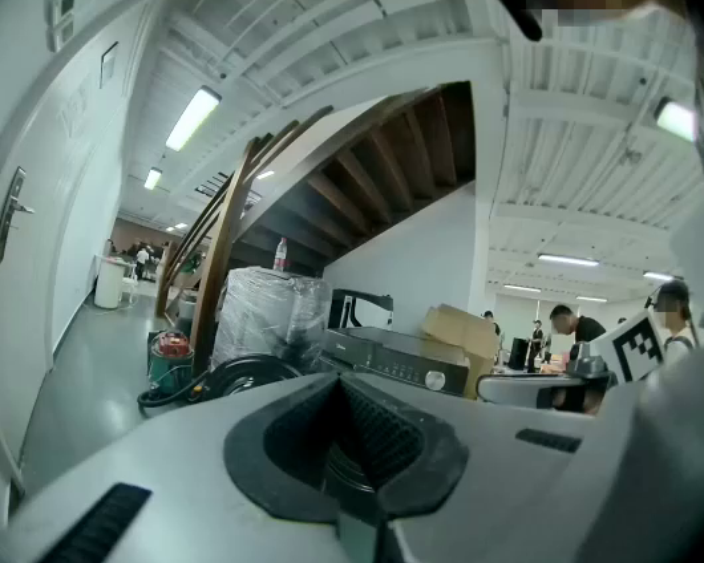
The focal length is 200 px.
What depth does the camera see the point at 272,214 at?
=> 1.59 m
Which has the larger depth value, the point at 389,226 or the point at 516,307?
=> the point at 516,307
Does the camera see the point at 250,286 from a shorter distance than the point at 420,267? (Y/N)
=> Y
